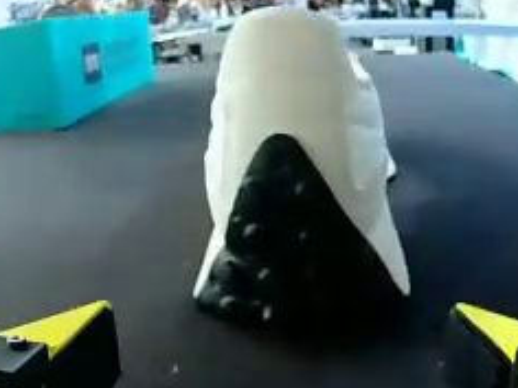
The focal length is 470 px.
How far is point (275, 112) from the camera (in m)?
0.157
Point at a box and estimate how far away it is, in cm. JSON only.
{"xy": [31, 75], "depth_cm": 52.1}
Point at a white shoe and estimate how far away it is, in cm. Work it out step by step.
Position in the image: (303, 240)
Edge pixels: (302, 9), (302, 314)
Apparent size = 314 - 9 = 305 px
True size ≈ 11.4 cm
Depth = focal length * true size / apparent size = 470 * 11.4 / 305 = 17.6 cm
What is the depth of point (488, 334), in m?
0.078
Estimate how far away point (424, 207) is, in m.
0.285
